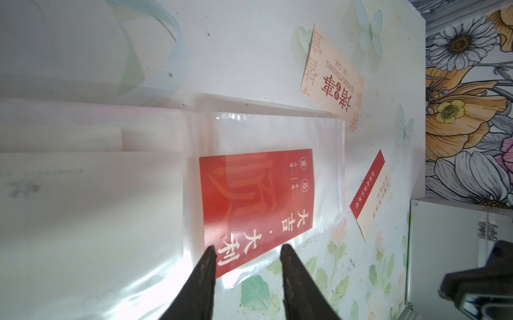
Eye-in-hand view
Operator: You're trying to reach the red-striped card at column 369, row 199. Move left or right?
Robot: Right.
Operator: how far do I still have to push forward to be even with the red card at column 257, row 188
Report lengths in meters.
Robot: About 0.075 m.
Operator: In end-effector terms, how much left/right and up/down until the tool tip points at the peach card at column 332, row 83 in meters?
Robot: Right: 0.117 m, up: 0.057 m.
